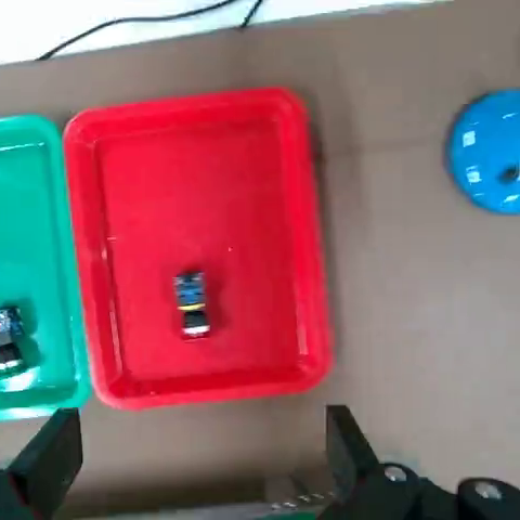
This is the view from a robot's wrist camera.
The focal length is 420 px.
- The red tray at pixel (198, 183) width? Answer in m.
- Approximately 0.262 m
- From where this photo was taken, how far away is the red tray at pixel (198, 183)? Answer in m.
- Approximately 0.479 m
